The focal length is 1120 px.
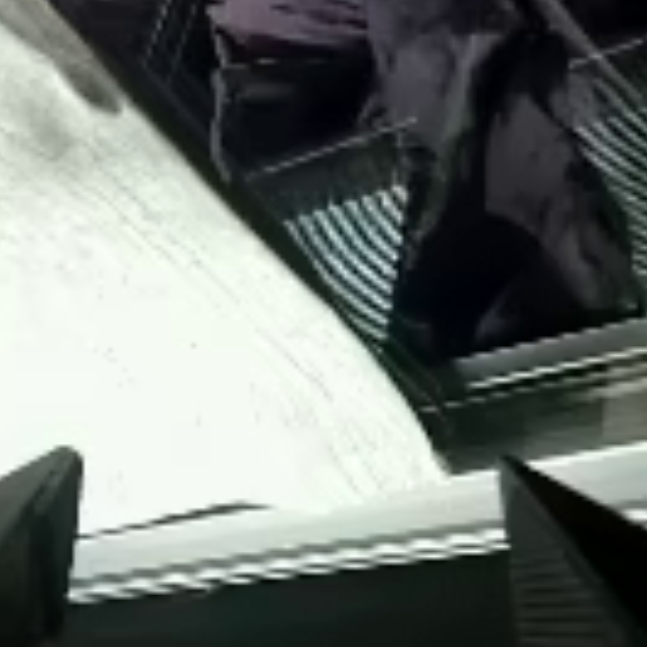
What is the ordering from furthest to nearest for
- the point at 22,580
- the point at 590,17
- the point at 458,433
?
1. the point at 458,433
2. the point at 590,17
3. the point at 22,580

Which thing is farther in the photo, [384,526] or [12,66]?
[384,526]

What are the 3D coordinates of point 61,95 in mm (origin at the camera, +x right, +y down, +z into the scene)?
(-56, -49, 237)

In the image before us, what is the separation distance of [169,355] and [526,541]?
6.64 inches

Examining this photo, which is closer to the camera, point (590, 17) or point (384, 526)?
point (590, 17)

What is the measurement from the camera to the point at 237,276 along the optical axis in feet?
0.911

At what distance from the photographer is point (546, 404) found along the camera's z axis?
302mm

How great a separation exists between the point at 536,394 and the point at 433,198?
75mm

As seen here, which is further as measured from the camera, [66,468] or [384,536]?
[384,536]

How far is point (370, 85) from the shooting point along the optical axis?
227mm

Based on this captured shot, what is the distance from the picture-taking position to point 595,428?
307 millimetres

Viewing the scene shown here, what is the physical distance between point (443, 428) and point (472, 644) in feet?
0.298

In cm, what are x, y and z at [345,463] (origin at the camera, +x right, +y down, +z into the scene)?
(0.6, 4.2, 33.6)

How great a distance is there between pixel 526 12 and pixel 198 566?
246 millimetres

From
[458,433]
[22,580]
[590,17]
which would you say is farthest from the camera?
[458,433]

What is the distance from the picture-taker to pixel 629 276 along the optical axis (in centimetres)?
26.3

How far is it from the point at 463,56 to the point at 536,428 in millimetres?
124

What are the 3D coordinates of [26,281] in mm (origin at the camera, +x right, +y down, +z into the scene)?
(-77, -11, 288)

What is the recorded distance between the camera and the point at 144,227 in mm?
267

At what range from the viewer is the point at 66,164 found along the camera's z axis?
0.831 feet

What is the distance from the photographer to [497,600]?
0.362m

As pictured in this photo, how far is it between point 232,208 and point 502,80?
0.228 feet

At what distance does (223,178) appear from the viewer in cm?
25.2
